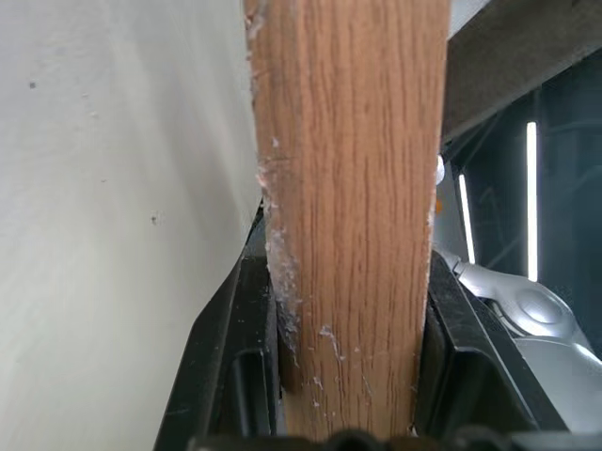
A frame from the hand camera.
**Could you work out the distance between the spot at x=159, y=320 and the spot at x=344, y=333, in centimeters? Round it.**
17

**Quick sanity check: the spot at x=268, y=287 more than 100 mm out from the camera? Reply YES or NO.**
NO

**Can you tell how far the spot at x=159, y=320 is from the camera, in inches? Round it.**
8

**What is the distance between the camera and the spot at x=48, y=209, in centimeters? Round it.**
14

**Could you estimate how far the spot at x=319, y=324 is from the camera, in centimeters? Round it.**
6

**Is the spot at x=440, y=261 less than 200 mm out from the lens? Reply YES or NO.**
YES

